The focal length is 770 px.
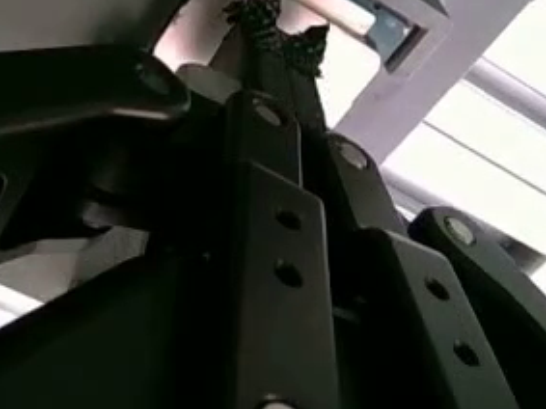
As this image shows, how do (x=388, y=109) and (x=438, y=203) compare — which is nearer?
(x=388, y=109)

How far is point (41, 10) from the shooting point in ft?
0.542

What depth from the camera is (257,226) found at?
8.9cm

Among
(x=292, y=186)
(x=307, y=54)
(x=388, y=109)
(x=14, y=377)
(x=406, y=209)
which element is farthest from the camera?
(x=406, y=209)

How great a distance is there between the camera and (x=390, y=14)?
0.160 meters

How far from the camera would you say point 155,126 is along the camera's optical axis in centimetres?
10.8

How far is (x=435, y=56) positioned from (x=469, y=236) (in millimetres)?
68

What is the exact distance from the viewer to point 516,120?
200mm

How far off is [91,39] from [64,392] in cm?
11.9

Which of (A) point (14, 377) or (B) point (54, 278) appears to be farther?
(B) point (54, 278)

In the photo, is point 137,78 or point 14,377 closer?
point 14,377

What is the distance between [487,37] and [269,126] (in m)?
0.080

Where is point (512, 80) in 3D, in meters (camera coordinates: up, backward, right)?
(0.031, -0.193, 0.059)

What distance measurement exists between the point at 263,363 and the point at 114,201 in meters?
0.046

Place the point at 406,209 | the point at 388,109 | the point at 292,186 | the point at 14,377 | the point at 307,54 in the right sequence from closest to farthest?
1. the point at 14,377
2. the point at 292,186
3. the point at 307,54
4. the point at 388,109
5. the point at 406,209

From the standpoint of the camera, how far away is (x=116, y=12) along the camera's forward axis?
16.7 centimetres

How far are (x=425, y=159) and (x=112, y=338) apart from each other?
14.6 centimetres

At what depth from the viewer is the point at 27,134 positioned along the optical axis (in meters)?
0.093

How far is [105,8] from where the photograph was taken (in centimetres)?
16.6

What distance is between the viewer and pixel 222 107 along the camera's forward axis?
4.91 inches

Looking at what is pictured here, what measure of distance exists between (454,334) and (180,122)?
0.049 meters

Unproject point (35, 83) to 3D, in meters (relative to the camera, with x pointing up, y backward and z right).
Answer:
(0.016, -0.098, -0.031)

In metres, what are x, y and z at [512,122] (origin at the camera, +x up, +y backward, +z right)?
(0.021, -0.201, 0.061)
